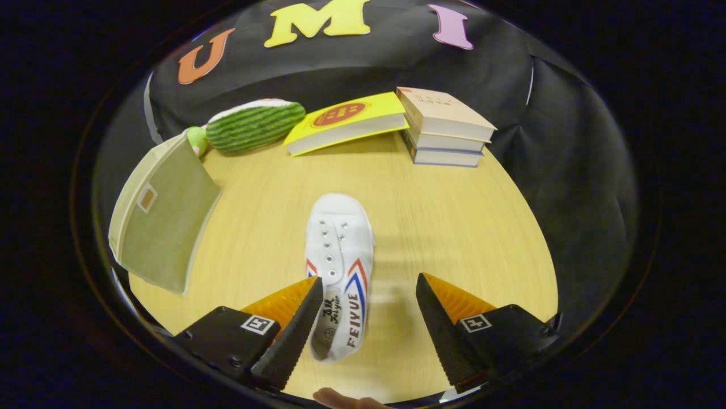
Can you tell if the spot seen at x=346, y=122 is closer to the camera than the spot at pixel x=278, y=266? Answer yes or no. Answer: No.
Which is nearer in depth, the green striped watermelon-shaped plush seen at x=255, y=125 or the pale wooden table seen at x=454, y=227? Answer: The pale wooden table, I think.
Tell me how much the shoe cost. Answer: Can't tell from the photo.
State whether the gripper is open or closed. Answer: It's open.
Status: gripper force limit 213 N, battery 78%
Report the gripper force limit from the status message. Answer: 213 N
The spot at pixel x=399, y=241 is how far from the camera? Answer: Around 240 mm.
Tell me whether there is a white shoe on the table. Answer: Yes, there is a white shoe on the table.
